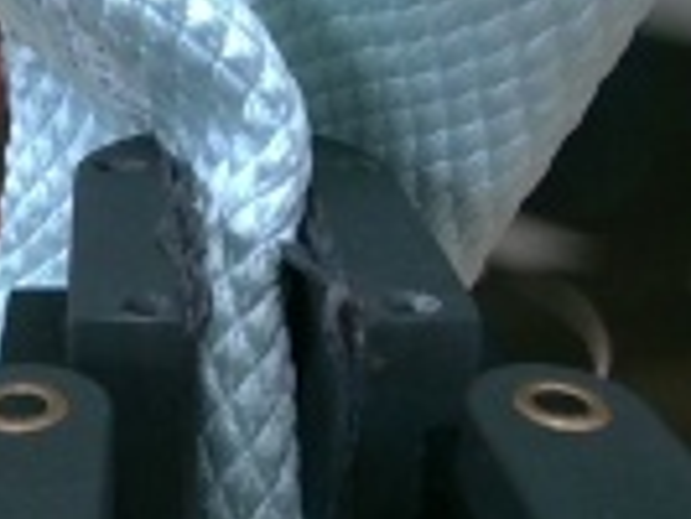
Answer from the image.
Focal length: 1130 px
Prompt: Any idea how far the spot at pixel (x=329, y=454) is from the spot at pixel (x=49, y=101)? Give it in millimeters.
Response: 39

Prompt: please estimate depth for the spot at pixel (x=49, y=101)
Give it in millimeters.
Response: 94

Prompt: If I'm looking through this camera, how far away is the spot at pixel (x=231, y=64)? Give it in millimeters.
Response: 85

Prompt: The spot at pixel (x=64, y=59) is how far from the camera? Give it in millimeters.
Response: 90

Prompt: Tell me the distance from the viewpoint to the spot at pixel (x=127, y=28). Give it in millimeters.
Response: 84

Prompt: How far off is the spot at pixel (x=355, y=319) from whoever took this picture? Give it in millimeters.
Response: 76

